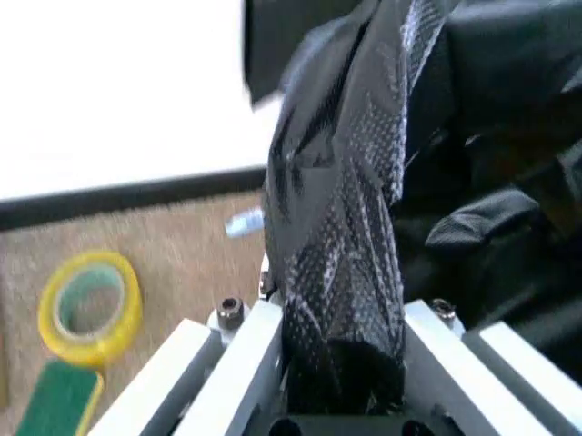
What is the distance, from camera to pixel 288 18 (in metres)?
0.356

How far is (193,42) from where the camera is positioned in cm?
37.1

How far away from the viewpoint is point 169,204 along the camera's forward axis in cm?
53.1

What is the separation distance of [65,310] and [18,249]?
0.132 meters

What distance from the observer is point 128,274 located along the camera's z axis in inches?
17.25

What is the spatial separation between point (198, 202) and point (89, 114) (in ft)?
0.666

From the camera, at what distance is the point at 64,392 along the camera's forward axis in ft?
1.221

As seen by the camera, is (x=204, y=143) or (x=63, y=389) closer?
(x=63, y=389)

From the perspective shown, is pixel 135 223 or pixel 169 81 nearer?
pixel 169 81

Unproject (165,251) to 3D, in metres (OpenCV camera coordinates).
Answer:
(-0.211, 0.039, 0.501)

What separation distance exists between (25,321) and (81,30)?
31.8cm

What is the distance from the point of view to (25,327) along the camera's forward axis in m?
0.413

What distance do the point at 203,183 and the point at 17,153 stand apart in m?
0.252

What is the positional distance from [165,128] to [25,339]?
29.2 centimetres

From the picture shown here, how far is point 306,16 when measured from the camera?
0.365 m

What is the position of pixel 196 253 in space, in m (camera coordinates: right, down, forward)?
(-0.159, 0.043, 0.509)

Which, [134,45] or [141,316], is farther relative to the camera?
[141,316]

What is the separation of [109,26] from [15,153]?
0.198 metres

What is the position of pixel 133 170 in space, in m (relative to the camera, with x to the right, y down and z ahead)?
(-0.250, -0.061, 0.470)

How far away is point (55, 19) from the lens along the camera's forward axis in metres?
0.308

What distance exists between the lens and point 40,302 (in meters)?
0.395
